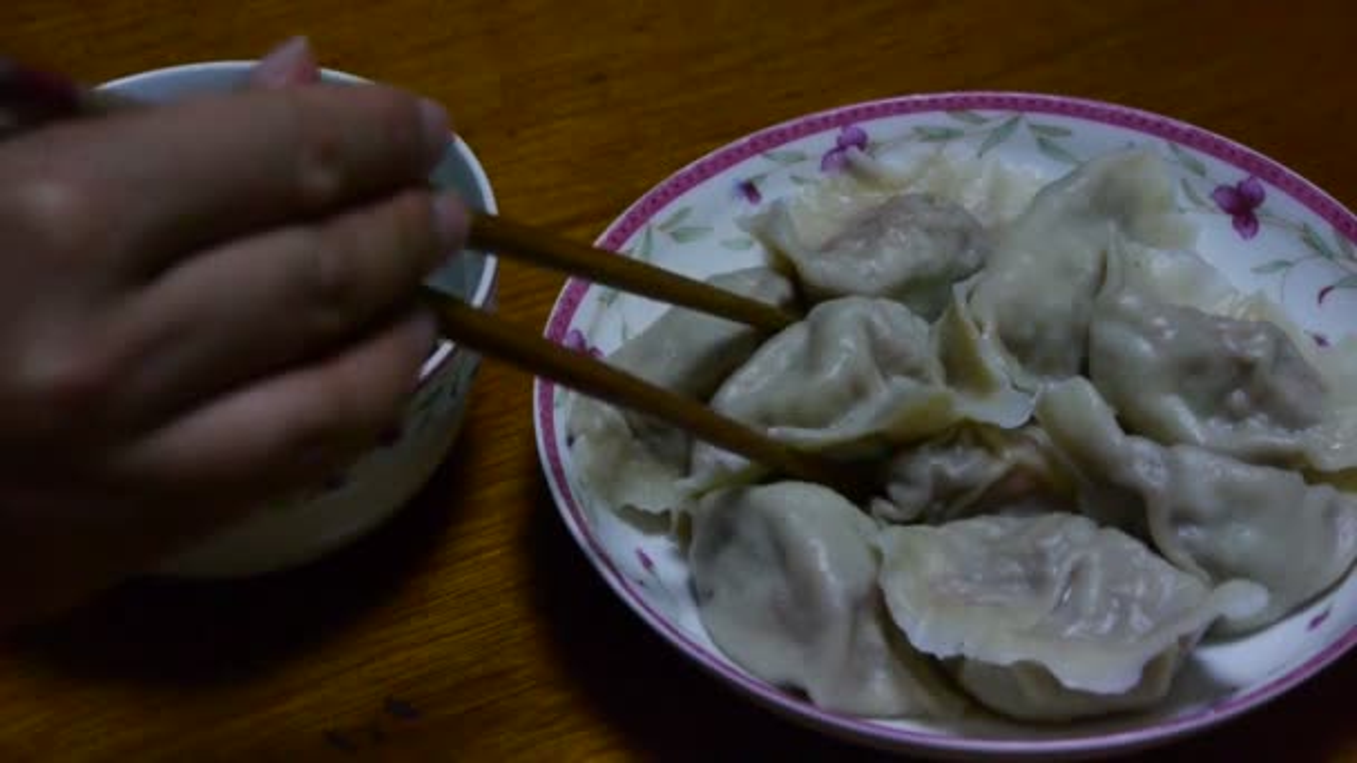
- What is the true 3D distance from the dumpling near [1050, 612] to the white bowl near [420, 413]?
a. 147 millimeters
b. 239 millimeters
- a. 147 millimeters
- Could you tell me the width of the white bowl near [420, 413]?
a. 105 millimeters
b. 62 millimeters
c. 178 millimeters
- a. 105 millimeters
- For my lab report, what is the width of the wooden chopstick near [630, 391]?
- 6 millimeters.
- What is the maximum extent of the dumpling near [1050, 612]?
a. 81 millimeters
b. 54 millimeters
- a. 81 millimeters
